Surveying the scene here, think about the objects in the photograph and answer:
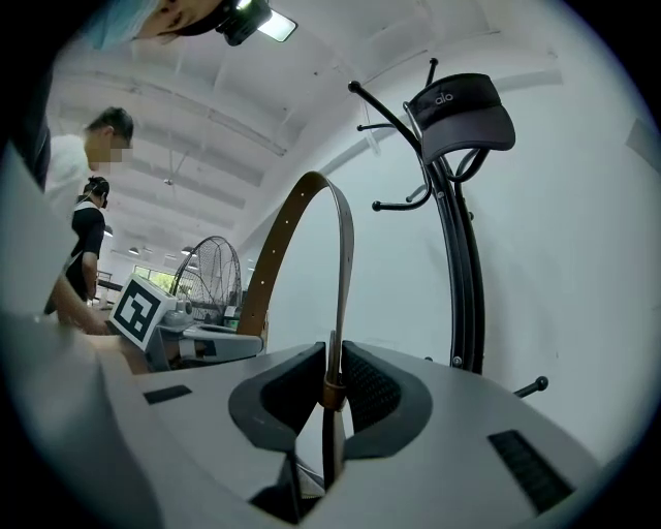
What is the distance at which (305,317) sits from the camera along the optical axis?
2.892ft

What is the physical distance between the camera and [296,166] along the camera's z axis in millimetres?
1571

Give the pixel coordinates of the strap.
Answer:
(343, 259)

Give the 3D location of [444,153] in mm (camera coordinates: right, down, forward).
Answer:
(139, -138, 144)

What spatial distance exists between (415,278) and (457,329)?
0.351 m

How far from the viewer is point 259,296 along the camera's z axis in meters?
0.203

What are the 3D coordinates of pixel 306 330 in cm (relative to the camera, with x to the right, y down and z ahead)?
(-14.7, 37.4, 84.8)

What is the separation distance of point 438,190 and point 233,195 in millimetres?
4312

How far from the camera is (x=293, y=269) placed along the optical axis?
1117 mm

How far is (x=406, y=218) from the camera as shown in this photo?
569 millimetres

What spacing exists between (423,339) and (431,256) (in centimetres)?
26.9

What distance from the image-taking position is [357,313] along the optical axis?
0.631 meters

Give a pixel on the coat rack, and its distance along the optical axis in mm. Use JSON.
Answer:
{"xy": [460, 270], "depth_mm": 181}

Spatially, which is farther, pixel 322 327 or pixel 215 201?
pixel 215 201

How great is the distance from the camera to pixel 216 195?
319.2 cm

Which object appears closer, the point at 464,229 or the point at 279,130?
the point at 464,229

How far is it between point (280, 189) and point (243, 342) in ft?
6.405

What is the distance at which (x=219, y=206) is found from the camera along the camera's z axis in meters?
3.519

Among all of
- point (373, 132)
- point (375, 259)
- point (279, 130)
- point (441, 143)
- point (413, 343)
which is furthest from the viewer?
point (279, 130)
